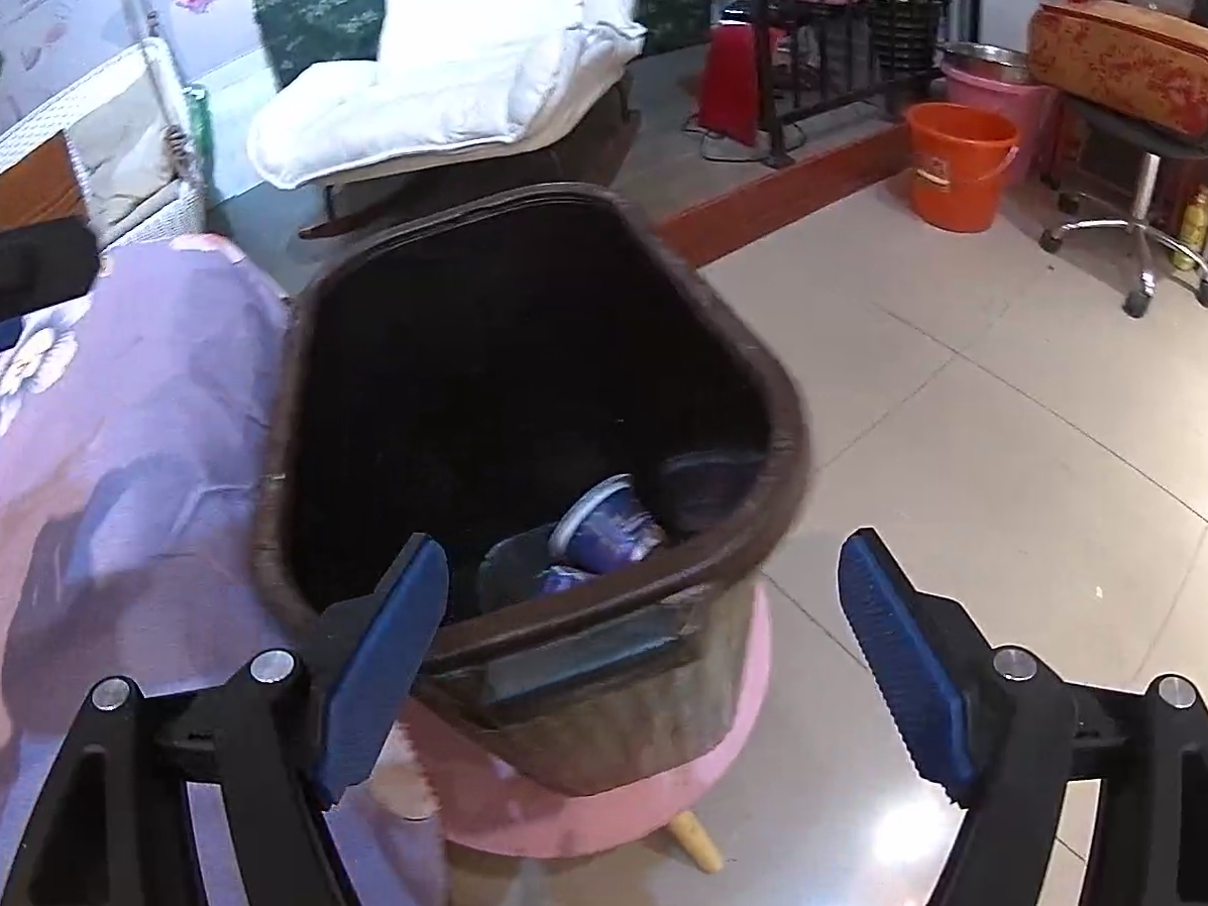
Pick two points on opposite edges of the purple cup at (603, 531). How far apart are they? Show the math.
Real size ~ 7.9 cm
Endpoints: (558, 559), (642, 507)
Size in the image = sqrt((642 - 558)**2 + (559 - 507)**2) = 99 px
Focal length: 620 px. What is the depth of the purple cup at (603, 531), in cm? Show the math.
Distance from the camera = focal length * real size / size in the image = 620 * 7.9 / 99 = 49.5 cm
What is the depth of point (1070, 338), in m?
1.053
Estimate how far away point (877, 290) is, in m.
1.245
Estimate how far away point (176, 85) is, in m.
1.162
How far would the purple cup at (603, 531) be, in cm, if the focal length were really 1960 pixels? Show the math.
Distance from the camera = focal length * real size / size in the image = 1960 * 7.9 / 99 = 156.4 cm
